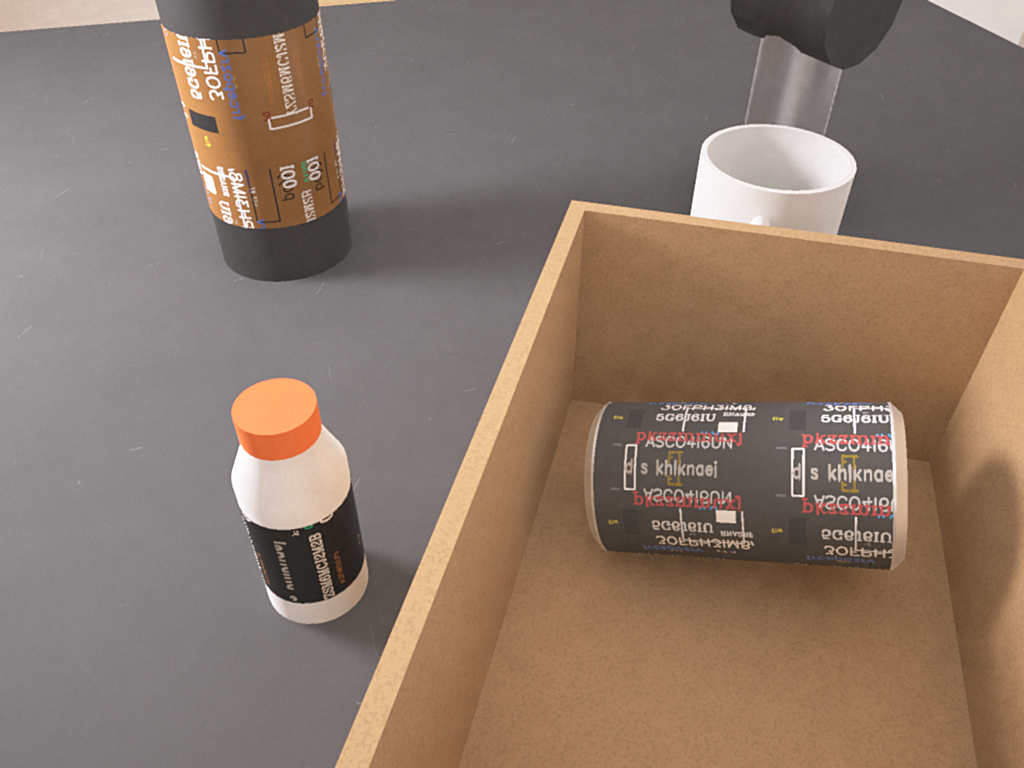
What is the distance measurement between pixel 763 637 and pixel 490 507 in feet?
0.477

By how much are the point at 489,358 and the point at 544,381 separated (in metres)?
0.141

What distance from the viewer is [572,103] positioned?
2.496ft

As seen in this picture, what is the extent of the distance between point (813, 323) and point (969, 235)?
286 millimetres

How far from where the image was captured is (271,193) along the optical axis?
50.5 centimetres

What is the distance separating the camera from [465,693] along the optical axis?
0.969ft

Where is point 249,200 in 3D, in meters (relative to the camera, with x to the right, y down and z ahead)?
(-0.160, -0.112, 0.507)

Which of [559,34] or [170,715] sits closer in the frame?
[170,715]

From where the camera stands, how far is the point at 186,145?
69.5 cm

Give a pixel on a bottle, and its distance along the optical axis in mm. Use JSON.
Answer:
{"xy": [297, 502], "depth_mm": 307}

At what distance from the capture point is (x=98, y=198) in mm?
628

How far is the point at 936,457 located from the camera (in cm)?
41.4

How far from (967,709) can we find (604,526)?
0.156 metres

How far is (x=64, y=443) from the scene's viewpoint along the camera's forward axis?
435mm

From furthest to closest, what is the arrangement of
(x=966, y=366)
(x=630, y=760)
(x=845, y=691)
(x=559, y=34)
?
(x=559, y=34) → (x=966, y=366) → (x=845, y=691) → (x=630, y=760)

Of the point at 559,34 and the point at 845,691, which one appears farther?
the point at 559,34

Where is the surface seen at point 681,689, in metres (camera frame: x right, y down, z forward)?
(0.067, 0.121, 0.331)

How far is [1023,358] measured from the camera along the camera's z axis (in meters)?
0.331
